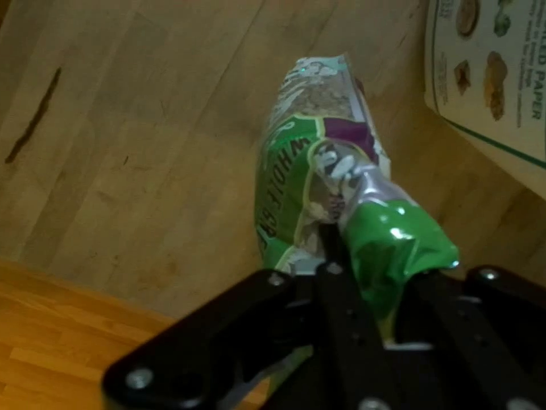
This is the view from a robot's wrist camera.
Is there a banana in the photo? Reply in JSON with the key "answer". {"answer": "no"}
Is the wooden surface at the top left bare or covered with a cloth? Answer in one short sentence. The wooden surface there is bare.
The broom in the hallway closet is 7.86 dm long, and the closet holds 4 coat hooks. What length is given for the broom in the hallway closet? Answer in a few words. 7.86 dm
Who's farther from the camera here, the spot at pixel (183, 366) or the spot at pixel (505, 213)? Of the pair the spot at pixel (183, 366) and the spot at pixel (505, 213), the one farther out is the spot at pixel (505, 213).
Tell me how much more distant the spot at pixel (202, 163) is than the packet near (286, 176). The spot at pixel (202, 163) sits deeper in the scene than the packet near (286, 176), by 6.8 in.
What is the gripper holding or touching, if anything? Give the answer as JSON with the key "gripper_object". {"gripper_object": "a green plastic food bag"}
